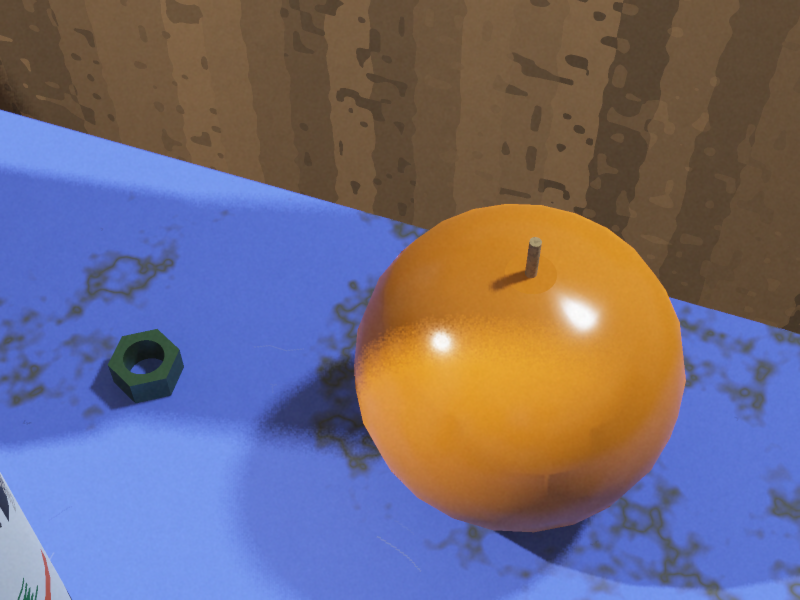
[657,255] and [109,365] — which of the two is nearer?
[109,365]

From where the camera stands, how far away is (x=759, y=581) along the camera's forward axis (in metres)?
0.275

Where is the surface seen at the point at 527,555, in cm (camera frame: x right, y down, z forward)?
(3.0, 6.1, 27.8)

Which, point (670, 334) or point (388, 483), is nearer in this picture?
point (670, 334)

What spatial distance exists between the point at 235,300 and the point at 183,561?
77 mm

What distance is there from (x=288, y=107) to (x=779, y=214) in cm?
33.0

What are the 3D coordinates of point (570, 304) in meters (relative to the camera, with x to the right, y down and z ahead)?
(0.035, 0.001, 0.238)

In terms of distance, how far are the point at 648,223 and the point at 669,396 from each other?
53.4 cm

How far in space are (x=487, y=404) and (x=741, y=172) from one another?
0.516 meters

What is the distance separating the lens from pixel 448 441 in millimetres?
239

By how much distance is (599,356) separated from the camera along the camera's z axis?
9.28 inches

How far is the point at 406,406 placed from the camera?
0.799 feet

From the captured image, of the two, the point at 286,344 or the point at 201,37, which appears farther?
the point at 201,37

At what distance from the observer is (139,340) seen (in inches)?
12.01

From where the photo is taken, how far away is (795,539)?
0.281m

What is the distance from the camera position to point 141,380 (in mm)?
298

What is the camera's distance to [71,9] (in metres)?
0.805

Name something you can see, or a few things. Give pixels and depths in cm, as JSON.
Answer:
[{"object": "nut", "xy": [138, 352], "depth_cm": 30.8}]
